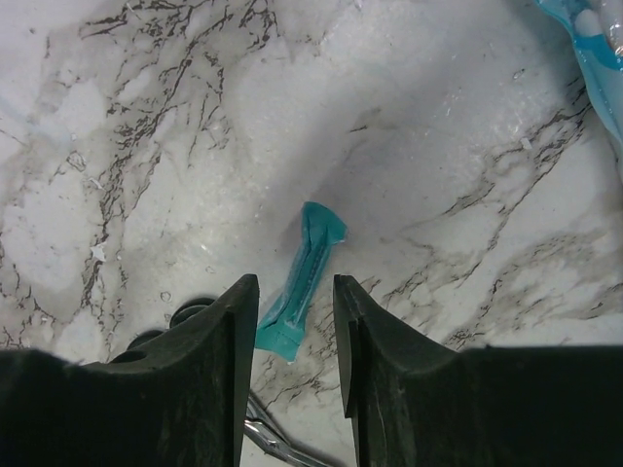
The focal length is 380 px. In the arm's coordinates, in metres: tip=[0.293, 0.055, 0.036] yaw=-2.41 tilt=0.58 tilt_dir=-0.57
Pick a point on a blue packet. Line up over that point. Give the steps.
Blue packet: at (279, 335)
Where the gripper would land: (303, 265)
Offset right in the image ≈ -0.010 m
Offset up in the image ≈ -0.033 m
Image right, in the arm's axes = (cos(yaw), sin(yaw)) = (cos(-2.41), sin(-2.41)) = (-0.744, -0.668)
Image up, in the arm's axes = (-sin(yaw), cos(yaw)) = (0.668, -0.744)
Move = offset right × image right + offset up × image up = -0.010 × (-0.744, -0.668) + (-0.033) × (0.668, -0.744) = (-0.015, 0.031) m
Target = tip + move = (0.293, 0.055) + (-0.015, 0.031) = (0.278, 0.086) m
Distance to move = √((-0.015)² + 0.031²) = 0.034 m
Lined up already (within 0.02 m)? 0.034 ≥ 0.02, so no
